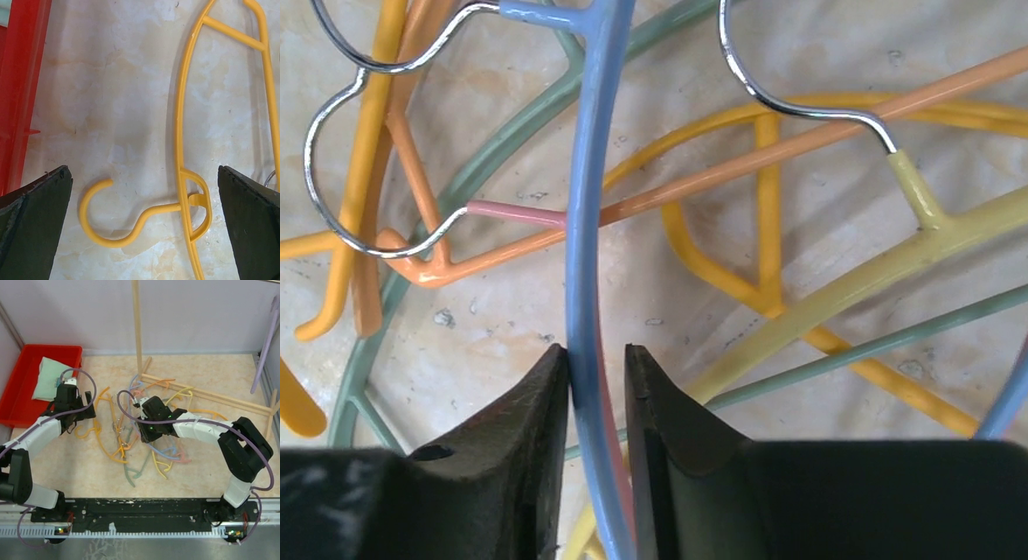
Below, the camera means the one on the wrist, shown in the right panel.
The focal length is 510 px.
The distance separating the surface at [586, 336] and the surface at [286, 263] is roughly 6 inches.
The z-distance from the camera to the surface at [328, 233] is 7 inches.
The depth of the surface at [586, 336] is 5 inches.
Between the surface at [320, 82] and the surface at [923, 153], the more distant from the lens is the surface at [320, 82].
